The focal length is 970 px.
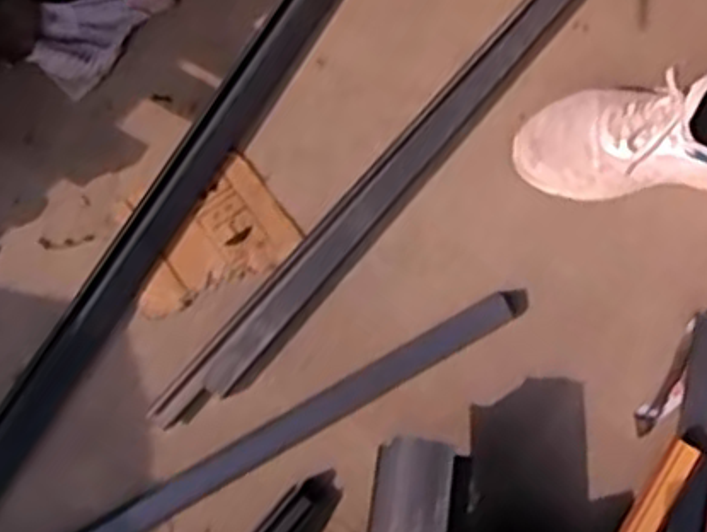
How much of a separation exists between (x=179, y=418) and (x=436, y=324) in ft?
0.901

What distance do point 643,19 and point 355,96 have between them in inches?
12.80

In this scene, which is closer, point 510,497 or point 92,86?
point 510,497

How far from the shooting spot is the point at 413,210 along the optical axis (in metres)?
1.008

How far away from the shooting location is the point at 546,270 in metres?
0.996

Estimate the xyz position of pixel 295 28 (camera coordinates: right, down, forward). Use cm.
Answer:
(-6.2, -25.4, 103.8)

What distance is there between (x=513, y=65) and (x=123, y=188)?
1.423 ft

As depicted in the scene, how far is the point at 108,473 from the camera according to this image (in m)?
0.966

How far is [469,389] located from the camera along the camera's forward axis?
957 millimetres

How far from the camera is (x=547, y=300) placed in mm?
987

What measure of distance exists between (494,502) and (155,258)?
0.419m

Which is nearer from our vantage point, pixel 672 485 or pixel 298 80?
pixel 672 485

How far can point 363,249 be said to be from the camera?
998mm

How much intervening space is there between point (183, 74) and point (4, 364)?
360 mm

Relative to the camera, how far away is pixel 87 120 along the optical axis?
1.050 metres

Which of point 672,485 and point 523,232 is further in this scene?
point 523,232

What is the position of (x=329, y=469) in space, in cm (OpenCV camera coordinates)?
(-2.4, 20.2, 95.5)

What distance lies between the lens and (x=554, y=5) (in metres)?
1.040

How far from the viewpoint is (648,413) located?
3.112 feet

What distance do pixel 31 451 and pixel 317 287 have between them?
32.8cm

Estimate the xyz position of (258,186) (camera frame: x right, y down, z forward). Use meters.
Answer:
(-0.100, -0.083, 1.021)
